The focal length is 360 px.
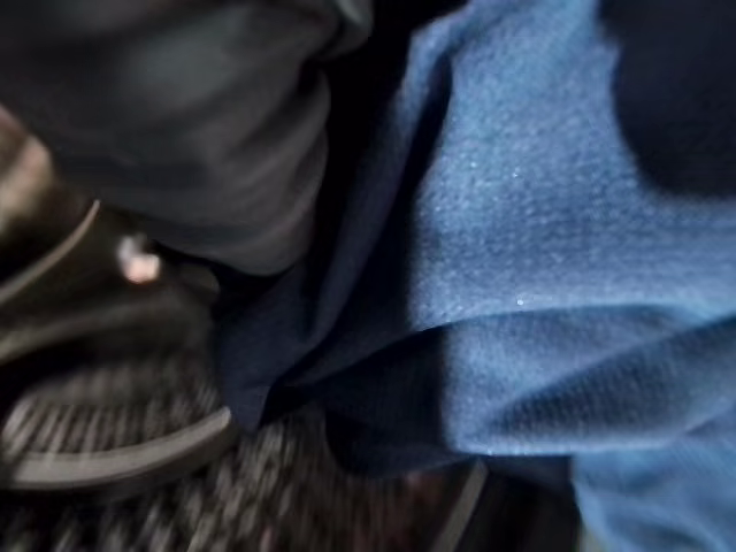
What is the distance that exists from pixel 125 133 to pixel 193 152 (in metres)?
0.011

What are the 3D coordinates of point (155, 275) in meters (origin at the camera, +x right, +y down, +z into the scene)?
(-0.073, -0.007, 0.137)

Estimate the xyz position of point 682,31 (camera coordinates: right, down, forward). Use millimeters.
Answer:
(56, -44, 60)

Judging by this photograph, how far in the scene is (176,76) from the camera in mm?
52

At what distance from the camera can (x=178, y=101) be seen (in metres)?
0.055

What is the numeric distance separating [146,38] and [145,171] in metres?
0.028

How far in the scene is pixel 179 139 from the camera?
61 mm

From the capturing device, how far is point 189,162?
0.065 m

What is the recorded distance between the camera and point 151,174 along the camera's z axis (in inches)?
2.75

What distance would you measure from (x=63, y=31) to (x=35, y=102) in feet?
0.060

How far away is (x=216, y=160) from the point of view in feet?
0.214

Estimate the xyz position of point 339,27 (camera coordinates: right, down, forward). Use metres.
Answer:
(-0.002, -0.042, 0.057)

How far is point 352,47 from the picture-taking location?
60 millimetres

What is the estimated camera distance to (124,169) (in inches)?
2.75

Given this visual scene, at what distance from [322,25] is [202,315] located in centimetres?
11.0

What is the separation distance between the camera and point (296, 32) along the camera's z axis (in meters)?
0.054

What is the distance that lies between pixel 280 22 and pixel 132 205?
0.048m
